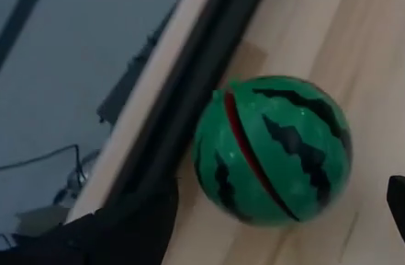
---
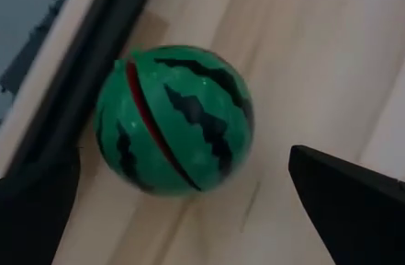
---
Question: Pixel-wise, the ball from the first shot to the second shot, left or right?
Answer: left

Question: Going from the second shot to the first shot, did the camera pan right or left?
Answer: left

